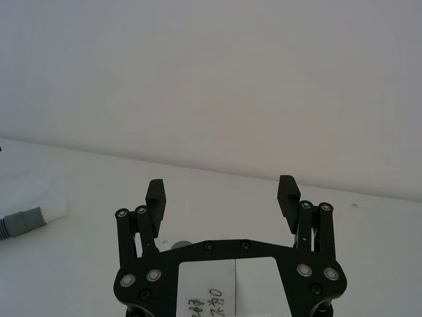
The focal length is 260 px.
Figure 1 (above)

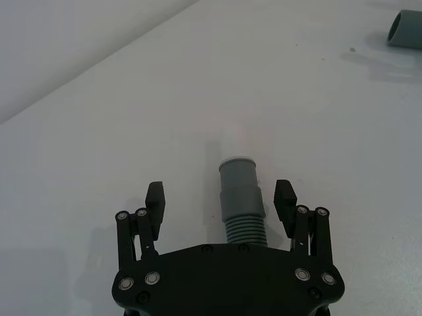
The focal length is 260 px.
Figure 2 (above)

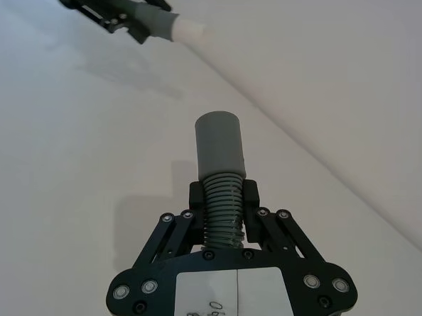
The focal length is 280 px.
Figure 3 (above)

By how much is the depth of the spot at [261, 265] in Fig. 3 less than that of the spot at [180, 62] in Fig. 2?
13.6 cm

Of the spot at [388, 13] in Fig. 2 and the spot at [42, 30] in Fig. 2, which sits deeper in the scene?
The spot at [388, 13] in Fig. 2

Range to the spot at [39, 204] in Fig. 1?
Approx. 43.6 cm

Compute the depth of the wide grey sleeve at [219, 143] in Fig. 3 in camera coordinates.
Approx. 17.2 cm

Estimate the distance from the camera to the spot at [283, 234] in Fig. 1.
Approx. 40.0 cm

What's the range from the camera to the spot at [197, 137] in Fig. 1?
Approx. 53.8 cm

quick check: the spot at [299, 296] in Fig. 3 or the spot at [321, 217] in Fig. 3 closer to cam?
The spot at [299, 296] in Fig. 3

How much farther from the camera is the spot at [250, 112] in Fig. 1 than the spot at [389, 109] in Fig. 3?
11.2 cm

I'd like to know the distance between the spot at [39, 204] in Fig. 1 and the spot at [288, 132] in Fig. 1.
Approx. 45.7 cm

